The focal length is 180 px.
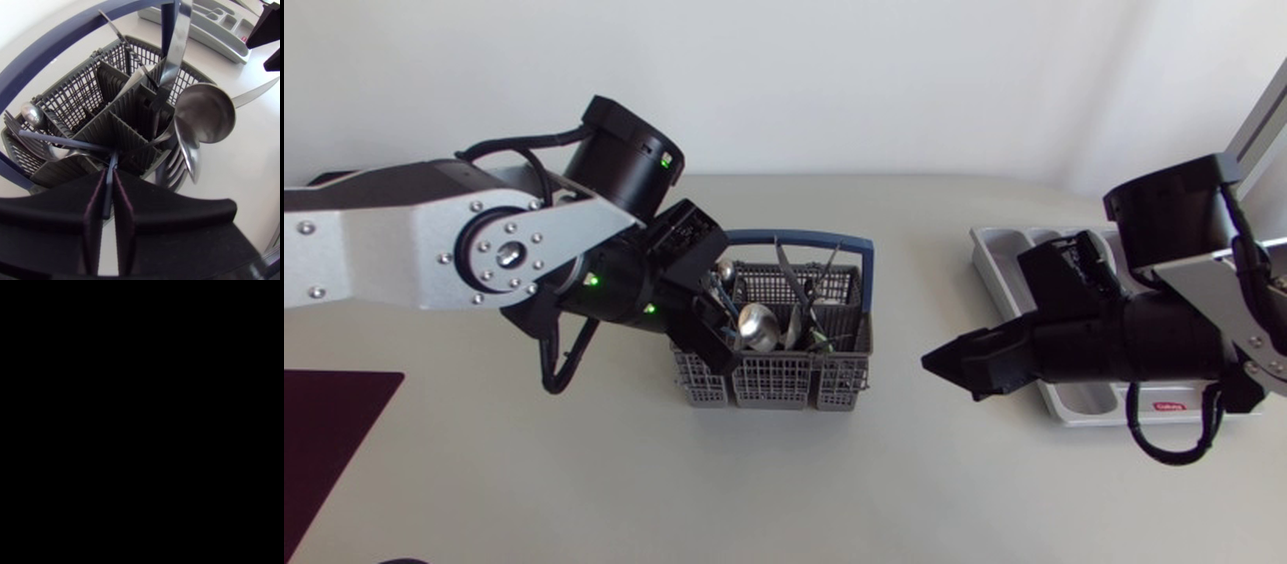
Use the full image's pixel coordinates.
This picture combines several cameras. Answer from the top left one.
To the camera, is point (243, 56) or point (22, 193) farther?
point (243, 56)

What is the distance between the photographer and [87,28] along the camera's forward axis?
0.080 metres

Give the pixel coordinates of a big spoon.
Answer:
(205, 116)

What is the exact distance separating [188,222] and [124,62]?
0.262 metres

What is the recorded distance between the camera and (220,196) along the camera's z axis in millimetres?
254

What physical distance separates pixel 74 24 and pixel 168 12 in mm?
106

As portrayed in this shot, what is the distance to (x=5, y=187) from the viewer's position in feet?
0.788

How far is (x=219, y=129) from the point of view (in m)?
0.102

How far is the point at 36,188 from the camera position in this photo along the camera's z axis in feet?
0.466

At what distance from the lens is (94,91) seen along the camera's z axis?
0.247 metres

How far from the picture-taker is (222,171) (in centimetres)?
27.0

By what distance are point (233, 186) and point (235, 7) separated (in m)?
0.773

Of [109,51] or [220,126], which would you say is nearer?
[220,126]

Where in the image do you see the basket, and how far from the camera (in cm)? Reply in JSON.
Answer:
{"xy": [69, 101], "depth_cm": 21.5}

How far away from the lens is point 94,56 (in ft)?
0.677

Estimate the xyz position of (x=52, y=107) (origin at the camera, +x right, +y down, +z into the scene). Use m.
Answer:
(-0.112, -0.041, 0.205)

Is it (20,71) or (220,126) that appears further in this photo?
(220,126)

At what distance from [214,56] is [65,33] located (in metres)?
0.407

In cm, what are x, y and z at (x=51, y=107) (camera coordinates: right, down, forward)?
(-11.3, -4.1, 20.5)

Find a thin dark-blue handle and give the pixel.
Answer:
(113, 163)
